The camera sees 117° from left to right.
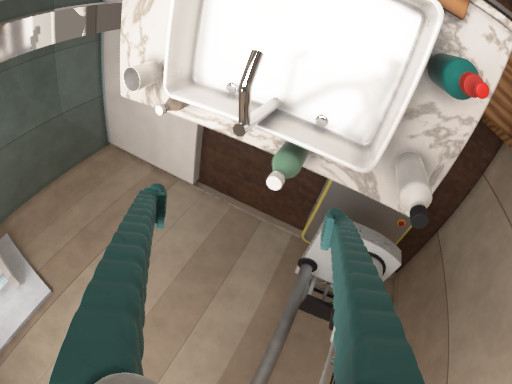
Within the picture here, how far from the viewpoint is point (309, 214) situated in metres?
1.60

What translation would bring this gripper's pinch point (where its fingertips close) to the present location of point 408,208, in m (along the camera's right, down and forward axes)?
(0.279, 0.001, 0.081)

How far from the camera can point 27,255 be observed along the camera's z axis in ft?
3.72

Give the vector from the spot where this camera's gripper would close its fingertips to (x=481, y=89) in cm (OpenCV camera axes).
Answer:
(29.0, -15.3, -10.0)

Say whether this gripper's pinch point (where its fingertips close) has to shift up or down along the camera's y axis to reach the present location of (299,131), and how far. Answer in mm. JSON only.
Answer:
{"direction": "up", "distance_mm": 148}

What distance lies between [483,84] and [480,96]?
16 mm

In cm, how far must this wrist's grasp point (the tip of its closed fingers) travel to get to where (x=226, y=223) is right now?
148.5

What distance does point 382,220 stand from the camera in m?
1.18

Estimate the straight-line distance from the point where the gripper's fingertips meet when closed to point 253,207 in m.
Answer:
1.60

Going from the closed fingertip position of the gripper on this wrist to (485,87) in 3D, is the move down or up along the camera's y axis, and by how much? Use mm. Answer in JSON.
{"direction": "up", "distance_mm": 156}

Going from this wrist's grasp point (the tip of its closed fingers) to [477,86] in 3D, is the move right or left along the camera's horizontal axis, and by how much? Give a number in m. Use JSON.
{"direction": "right", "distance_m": 0.284}

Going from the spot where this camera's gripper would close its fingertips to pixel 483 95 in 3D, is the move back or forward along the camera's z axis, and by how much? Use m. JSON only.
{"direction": "back", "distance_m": 0.098}

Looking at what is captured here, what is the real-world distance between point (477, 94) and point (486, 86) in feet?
0.06

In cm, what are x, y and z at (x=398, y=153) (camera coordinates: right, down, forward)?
(31.2, -8.4, 48.7)

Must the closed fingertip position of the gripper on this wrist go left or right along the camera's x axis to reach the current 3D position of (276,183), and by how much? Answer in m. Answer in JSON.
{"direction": "right", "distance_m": 0.049}

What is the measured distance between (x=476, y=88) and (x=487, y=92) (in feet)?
0.06

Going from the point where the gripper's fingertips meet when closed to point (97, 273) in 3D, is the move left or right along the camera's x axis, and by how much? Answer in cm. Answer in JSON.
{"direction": "left", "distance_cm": 5.2}

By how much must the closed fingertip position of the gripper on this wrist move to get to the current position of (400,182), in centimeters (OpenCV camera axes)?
(28.3, -4.5, 11.4)

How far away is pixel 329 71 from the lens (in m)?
0.45

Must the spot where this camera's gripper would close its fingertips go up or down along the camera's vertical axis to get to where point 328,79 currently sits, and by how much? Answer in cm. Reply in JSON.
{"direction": "up", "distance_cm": 25.5}
